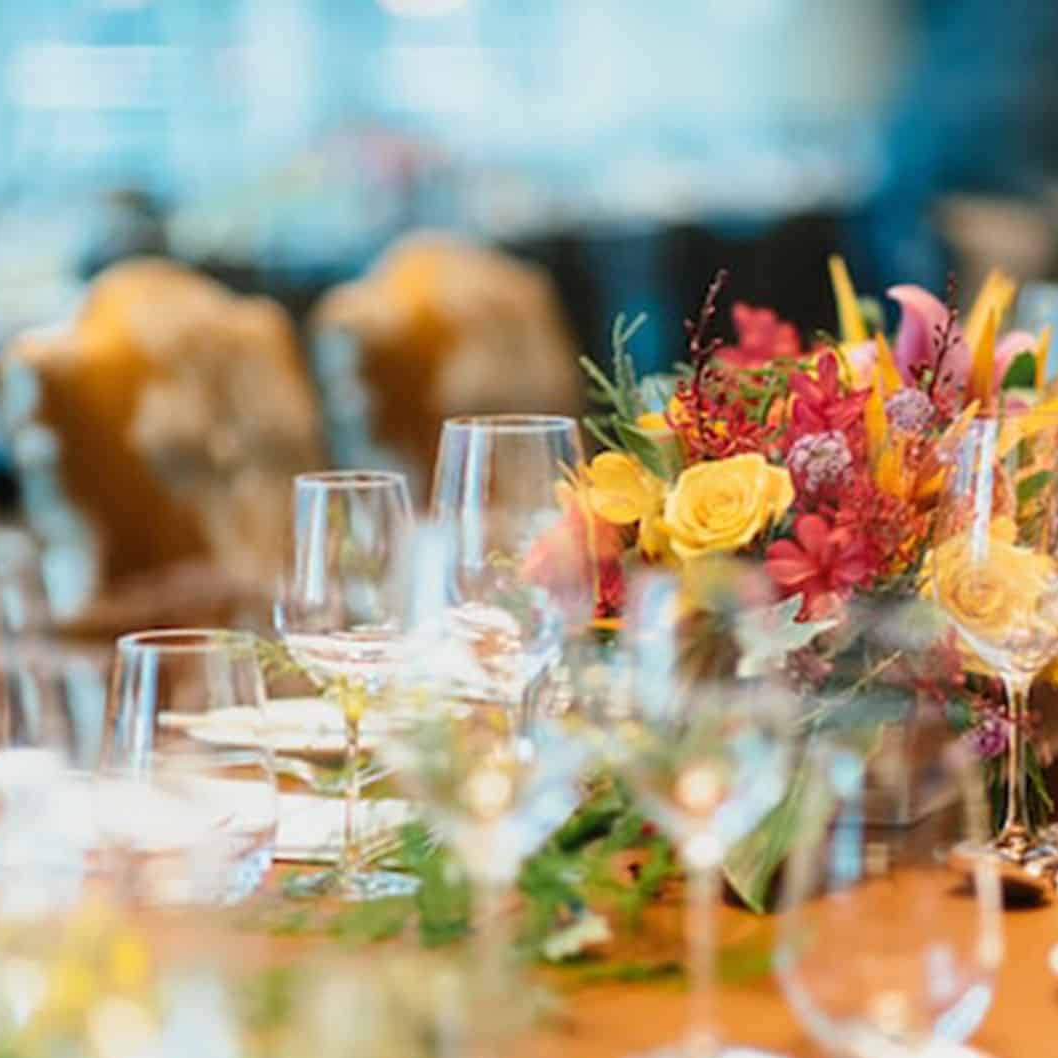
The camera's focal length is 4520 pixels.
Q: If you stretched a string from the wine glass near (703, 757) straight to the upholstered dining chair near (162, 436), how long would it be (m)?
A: 2.24m
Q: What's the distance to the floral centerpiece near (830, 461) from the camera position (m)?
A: 2.32m
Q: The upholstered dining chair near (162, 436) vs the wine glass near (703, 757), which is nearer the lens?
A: the wine glass
